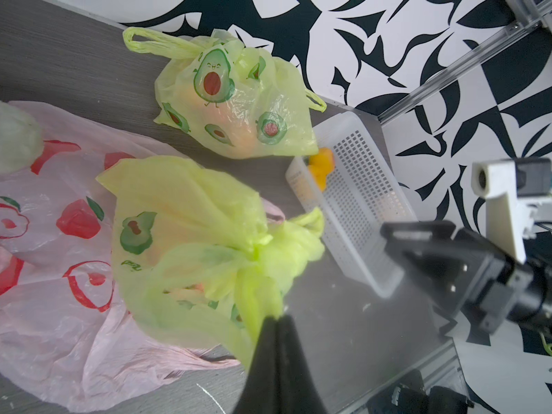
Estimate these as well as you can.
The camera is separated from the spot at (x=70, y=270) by 10.7 in.
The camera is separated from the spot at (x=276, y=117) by 12.9 in.
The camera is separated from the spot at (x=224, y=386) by 14.4 in.
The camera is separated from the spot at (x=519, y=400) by 24.1 in.
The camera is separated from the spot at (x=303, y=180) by 18.2 in.
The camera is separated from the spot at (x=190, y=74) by 12.2 in.
